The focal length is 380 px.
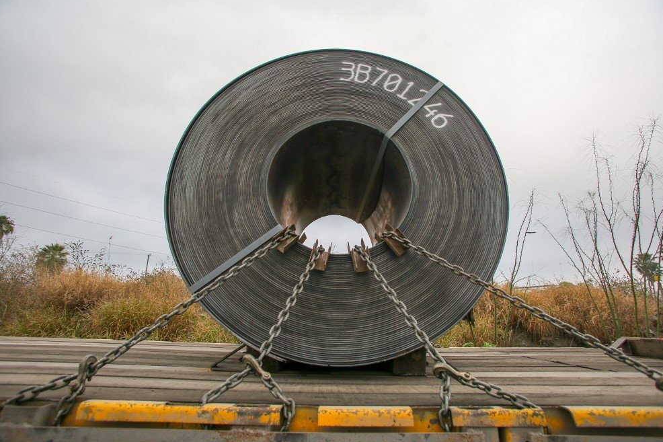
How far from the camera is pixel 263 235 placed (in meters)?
1.94

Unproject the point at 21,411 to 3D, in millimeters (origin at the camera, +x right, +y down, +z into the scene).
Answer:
(-905, 555, 1108)

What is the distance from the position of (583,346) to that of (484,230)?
201 inches

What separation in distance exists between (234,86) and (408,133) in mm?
1040

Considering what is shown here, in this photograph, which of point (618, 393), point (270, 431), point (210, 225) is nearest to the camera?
point (270, 431)

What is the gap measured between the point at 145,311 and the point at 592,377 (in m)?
6.59

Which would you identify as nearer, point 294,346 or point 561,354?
point 294,346

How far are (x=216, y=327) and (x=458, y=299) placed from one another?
537 centimetres

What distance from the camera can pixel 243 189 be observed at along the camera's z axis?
6.63 feet

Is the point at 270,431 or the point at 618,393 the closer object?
the point at 270,431

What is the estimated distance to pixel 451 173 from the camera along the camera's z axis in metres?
2.12

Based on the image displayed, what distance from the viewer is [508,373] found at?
6.61ft

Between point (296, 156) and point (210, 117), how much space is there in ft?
1.76

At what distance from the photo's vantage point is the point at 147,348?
9.45ft

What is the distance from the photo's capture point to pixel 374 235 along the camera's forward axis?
299 centimetres

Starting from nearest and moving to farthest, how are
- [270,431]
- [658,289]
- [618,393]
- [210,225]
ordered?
1. [270,431]
2. [618,393]
3. [210,225]
4. [658,289]

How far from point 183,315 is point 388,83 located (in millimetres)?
6016

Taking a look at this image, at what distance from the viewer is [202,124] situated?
84.2 inches

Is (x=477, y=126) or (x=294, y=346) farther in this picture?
(x=477, y=126)

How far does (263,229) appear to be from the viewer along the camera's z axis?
77.0 inches

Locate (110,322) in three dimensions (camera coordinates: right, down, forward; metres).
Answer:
(-3.71, 1.70, 6.37)

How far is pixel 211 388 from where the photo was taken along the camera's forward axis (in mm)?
1497

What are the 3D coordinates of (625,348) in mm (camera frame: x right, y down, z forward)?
(2356, 1017, 3016)
